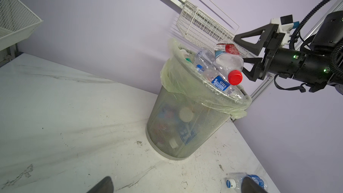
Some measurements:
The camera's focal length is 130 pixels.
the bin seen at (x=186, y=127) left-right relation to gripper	right
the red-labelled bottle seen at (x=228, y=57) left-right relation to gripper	right
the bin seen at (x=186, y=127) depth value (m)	0.36
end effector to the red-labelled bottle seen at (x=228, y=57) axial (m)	0.30
